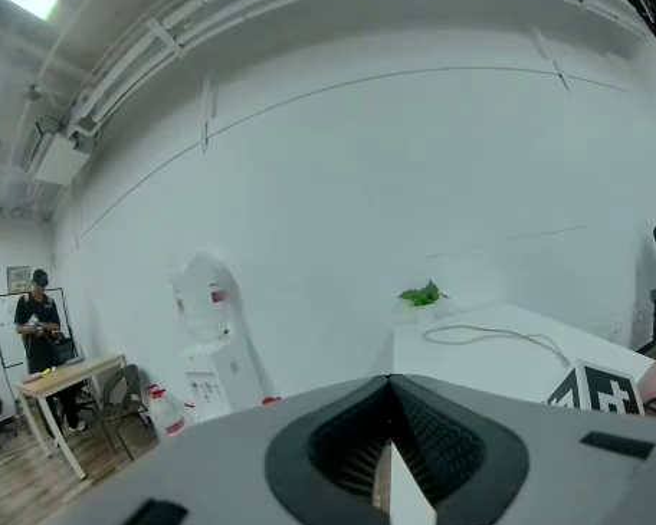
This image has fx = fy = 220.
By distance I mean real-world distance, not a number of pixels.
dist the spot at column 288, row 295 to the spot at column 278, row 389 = 0.6 meters
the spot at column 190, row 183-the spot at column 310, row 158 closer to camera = the spot at column 310, row 158
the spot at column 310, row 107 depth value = 1.2 meters
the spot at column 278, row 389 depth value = 1.2 meters
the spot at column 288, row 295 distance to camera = 1.2 meters
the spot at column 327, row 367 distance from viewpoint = 1.2 meters
